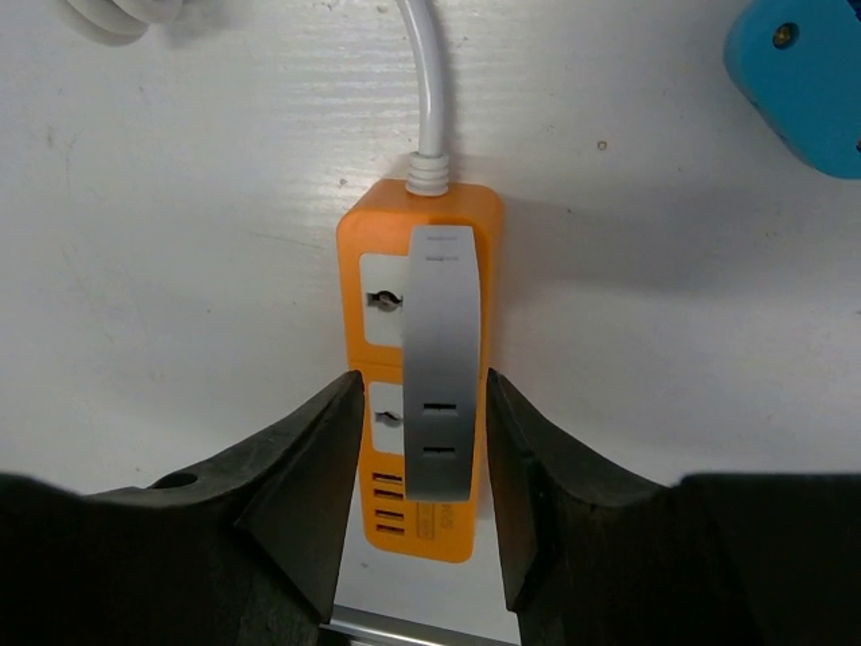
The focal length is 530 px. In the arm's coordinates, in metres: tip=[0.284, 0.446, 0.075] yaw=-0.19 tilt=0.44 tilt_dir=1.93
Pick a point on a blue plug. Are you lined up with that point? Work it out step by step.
Blue plug: at (794, 50)
Where the gripper would land: (422, 385)
Gap right in the image ≈ 0.084 m
Gap up in the image ≈ 0.084 m
Image right, in the arm's axes = (cos(yaw), sin(yaw)) = (cos(-0.19), sin(-0.19)) = (0.982, -0.189)
Image up, in the arm's axes = (-sin(yaw), cos(yaw)) = (0.189, 0.982)
Move = gap right × image right + gap up × image up = 0.084 × (0.982, -0.189) + 0.084 × (0.189, 0.982) = (0.098, 0.067) m
Goal = tip + move = (0.284, 0.446) + (0.098, 0.067) = (0.382, 0.513) m
Distance to move = √(0.098² + 0.067²) = 0.119 m
Lined up (within 0.02 m)? 0.119 ≥ 0.02, so no
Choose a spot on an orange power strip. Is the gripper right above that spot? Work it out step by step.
Orange power strip: at (432, 530)
Where the gripper would land: (422, 385)
Gap right in the image ≈ -0.006 m
Gap up in the image ≈ -0.096 m
Image right, in the arm's axes = (cos(yaw), sin(yaw)) = (cos(-0.19), sin(-0.19)) = (0.982, -0.189)
Image up, in the arm's axes = (-sin(yaw), cos(yaw)) = (0.189, 0.982)
Move = gap right × image right + gap up × image up = -0.006 × (0.982, -0.189) + (-0.096) × (0.189, 0.982) = (-0.024, -0.093) m
Goal = tip + move = (0.284, 0.446) + (-0.024, -0.093) = (0.260, 0.353) m
Distance to move = √((-0.024)² + (-0.093)²) = 0.096 m
Lined up (within 0.02 m)? 0.096 ≥ 0.02, so no
